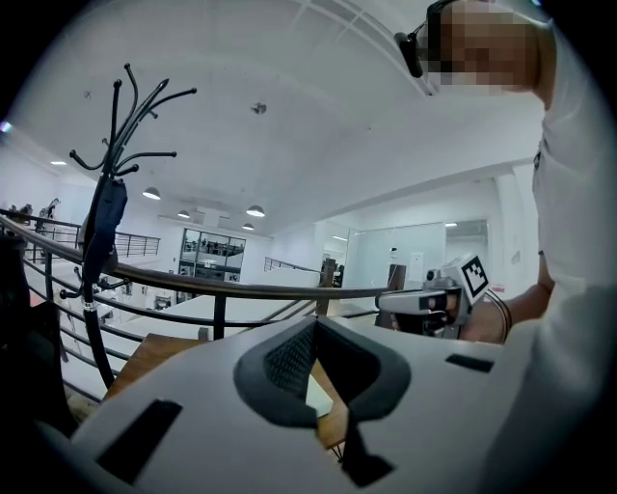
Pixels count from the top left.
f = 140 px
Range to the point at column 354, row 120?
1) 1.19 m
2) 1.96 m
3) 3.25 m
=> 2
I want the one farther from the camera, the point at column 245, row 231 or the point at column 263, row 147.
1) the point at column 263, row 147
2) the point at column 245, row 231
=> 2
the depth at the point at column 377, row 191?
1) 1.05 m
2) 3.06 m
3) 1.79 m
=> 3
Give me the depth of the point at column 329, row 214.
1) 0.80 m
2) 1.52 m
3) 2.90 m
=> 3
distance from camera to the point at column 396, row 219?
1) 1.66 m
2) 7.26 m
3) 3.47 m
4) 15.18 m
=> 3
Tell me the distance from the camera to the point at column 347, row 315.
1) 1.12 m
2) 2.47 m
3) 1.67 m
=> 1
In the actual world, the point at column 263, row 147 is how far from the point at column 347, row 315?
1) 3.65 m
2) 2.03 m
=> 1
